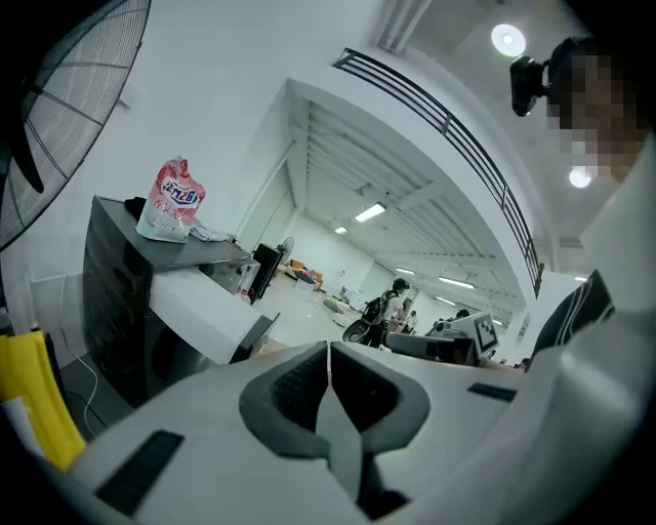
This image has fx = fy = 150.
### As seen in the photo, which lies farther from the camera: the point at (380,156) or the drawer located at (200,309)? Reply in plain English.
It's the point at (380,156).

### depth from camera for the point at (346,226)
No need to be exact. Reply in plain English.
5.0 meters, roughly.

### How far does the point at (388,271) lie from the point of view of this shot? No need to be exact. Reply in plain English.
It's 5.5 meters away.

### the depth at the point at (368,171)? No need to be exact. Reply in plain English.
Estimated at 2.2 meters.

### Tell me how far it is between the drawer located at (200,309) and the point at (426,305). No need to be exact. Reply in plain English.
About 6.4 meters apart.

